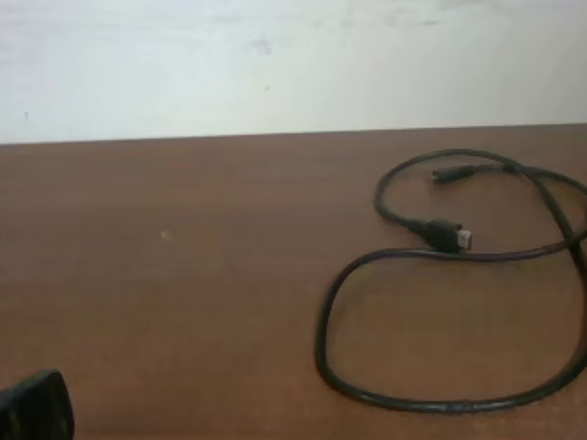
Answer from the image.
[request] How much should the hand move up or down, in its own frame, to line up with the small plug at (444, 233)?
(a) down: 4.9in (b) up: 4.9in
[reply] a
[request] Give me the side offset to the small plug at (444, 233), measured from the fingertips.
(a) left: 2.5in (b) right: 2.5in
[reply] b
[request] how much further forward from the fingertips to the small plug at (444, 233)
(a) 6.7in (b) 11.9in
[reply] b
